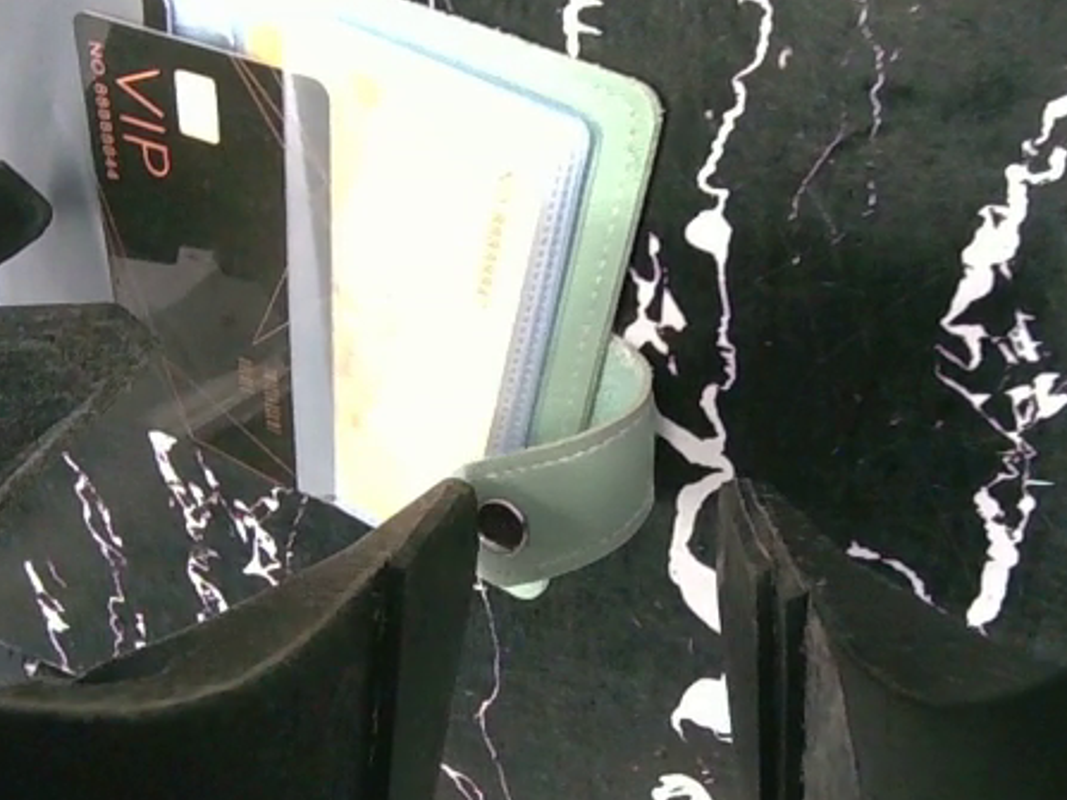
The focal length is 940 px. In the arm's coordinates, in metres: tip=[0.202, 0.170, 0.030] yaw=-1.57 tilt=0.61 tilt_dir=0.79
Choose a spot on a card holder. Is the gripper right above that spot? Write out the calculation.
Card holder: at (115, 115)
Spot straight below the gripper: (595, 494)
Offset right in the image ≈ -0.100 m
Offset up in the image ≈ 0.049 m
Image right, in the arm's axes = (cos(yaw), sin(yaw)) = (cos(-1.57), sin(-1.57)) = (0.001, -1.000)
Image up, in the arm's axes = (-sin(yaw), cos(yaw)) = (1.000, 0.001)
Move = offset right · image right + offset up · image up = -0.100 · (0.001, -1.000) + 0.049 · (1.000, 0.001) = (0.049, 0.100) m
Goal = tip + move = (0.202, 0.170) + (0.049, 0.100) = (0.251, 0.270) m
Length of the move = √(0.049² + 0.100²) = 0.111 m
Lined up (within 0.02 m)? 0.111 ≥ 0.02, so no
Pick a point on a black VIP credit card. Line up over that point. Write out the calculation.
Black VIP credit card: at (184, 115)
Spot straight below the gripper: (595, 494)
Offset right in the image ≈ -0.083 m
Offset up in the image ≈ 0.050 m
Image right, in the arm's axes = (cos(yaw), sin(yaw)) = (cos(-1.57), sin(-1.57)) = (0.001, -1.000)
Image up, in the arm's axes = (-sin(yaw), cos(yaw)) = (1.000, 0.001)
Move = offset right · image right + offset up · image up = -0.083 · (0.001, -1.000) + 0.050 · (1.000, 0.001) = (0.050, 0.083) m
Goal = tip + move = (0.202, 0.170) + (0.050, 0.083) = (0.252, 0.253) m
Length of the move = √(0.050² + 0.083²) = 0.097 m
Lined up already (within 0.02 m)? 0.097 ≥ 0.02, so no
